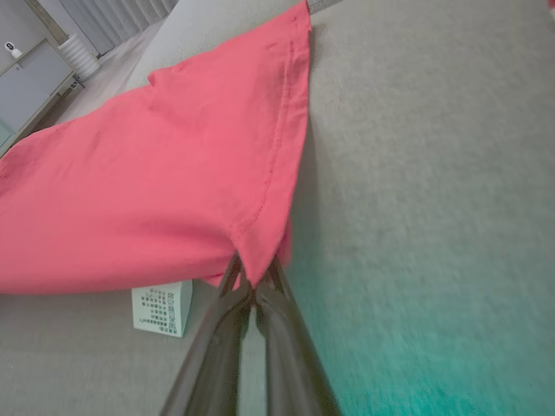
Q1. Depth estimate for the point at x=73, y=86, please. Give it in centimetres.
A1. approx. 279.7cm

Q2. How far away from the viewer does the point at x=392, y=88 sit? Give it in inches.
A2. approx. 6.5in

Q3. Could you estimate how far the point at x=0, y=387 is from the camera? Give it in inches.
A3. approx. 6.0in

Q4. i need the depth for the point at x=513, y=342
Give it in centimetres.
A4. approx. 8.5cm

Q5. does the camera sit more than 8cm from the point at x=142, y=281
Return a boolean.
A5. true

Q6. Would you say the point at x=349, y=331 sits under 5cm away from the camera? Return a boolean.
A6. false

